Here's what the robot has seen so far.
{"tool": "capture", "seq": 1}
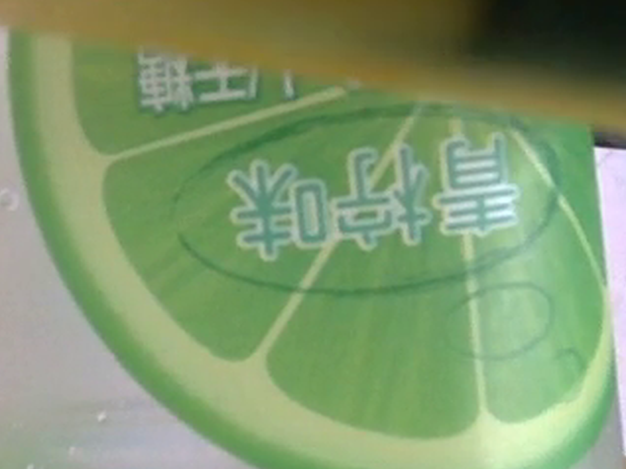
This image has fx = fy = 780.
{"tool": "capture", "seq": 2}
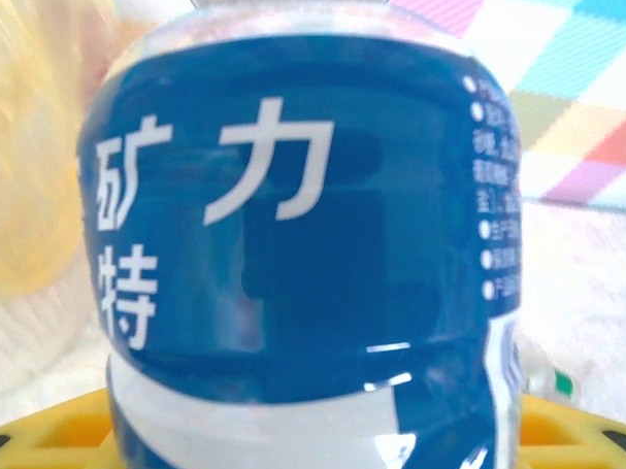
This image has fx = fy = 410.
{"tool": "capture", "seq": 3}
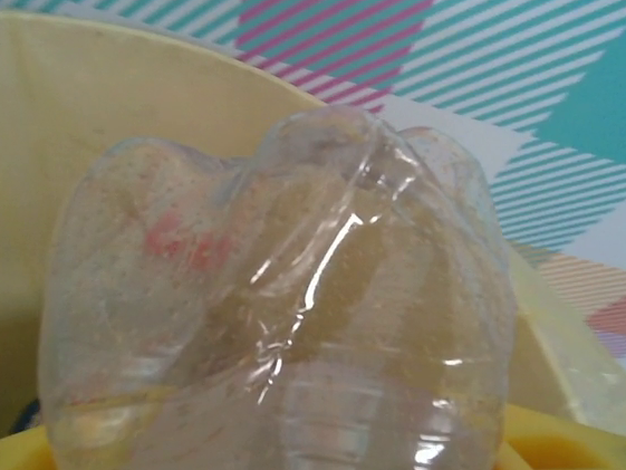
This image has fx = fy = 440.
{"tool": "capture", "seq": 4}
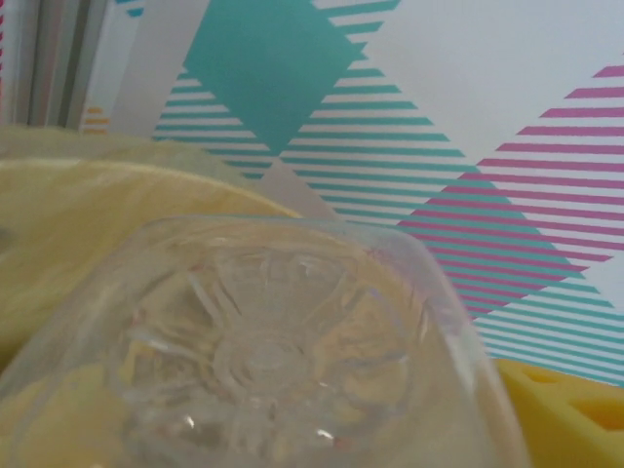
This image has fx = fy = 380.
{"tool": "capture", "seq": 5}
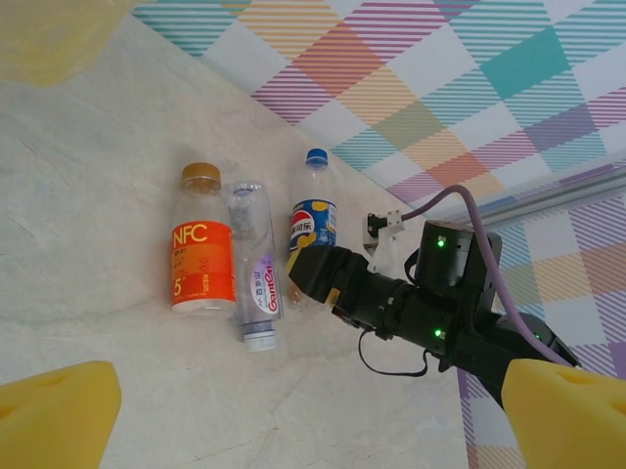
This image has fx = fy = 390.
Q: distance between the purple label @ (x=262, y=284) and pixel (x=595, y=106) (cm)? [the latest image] 56.6
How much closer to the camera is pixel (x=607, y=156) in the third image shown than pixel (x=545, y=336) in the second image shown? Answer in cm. 22.9
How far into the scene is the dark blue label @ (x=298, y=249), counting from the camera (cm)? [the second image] 5.3
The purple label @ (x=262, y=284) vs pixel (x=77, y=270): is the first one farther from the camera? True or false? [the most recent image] true
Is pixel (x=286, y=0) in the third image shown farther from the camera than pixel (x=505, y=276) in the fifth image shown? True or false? false
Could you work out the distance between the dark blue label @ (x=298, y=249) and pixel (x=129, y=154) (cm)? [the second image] 3.0
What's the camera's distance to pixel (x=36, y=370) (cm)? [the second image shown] 34.6
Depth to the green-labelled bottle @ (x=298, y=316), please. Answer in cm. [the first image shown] 5.3
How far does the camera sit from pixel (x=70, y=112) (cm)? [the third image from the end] 15.7
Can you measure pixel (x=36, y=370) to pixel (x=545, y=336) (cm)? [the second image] 54.6
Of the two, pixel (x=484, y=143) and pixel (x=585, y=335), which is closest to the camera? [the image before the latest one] pixel (x=484, y=143)
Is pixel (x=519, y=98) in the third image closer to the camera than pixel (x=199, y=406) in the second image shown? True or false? false
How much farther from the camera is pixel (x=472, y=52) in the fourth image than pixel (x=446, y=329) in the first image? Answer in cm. 13.0
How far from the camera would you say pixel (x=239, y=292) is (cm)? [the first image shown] 5.3
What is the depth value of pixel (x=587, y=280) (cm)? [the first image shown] 5.8
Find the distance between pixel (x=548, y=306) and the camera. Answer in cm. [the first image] 5.6
